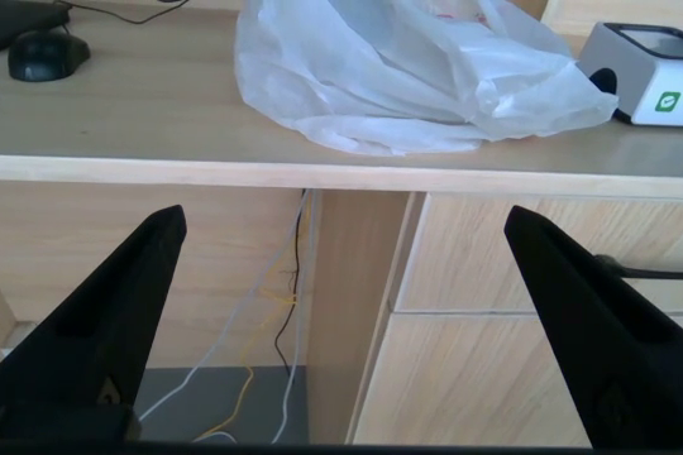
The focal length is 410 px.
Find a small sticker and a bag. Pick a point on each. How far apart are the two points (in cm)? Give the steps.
Small sticker: pixel (668, 100), depth ~ 35.4 cm
Bag: pixel (392, 76), depth ~ 27.0 cm
Gap in the image plane ~ 26.1 cm
Depth gap = 35.4 - 27.0 = 8.4 cm
Straight-line distance = sqrt(gap in the image plane**2 + depth gap**2) = sqrt(26.1**2 + 8.4**2) = 27.4 cm
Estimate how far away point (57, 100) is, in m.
0.334
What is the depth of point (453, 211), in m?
0.309
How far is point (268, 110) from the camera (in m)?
0.324
